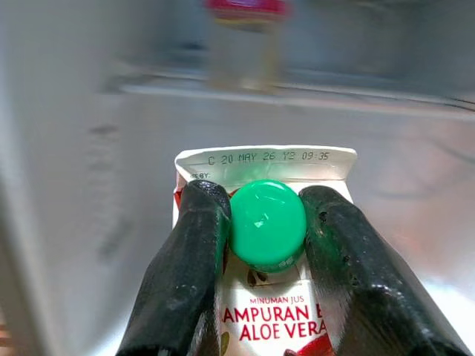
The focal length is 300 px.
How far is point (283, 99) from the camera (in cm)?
23.4
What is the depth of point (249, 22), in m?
0.218
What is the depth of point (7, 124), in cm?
14.5
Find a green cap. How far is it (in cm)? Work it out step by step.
Location: (268, 213)
Edges: (267, 271), (269, 180)
Span in pixels = sqrt((269 - 267)**2 + (271 - 180)**2) = 91 px
True span ~ 2.8 cm
Distance from the camera = focal length * true span / span in pixels = 300 * 2.8 / 91 = 9.2 cm
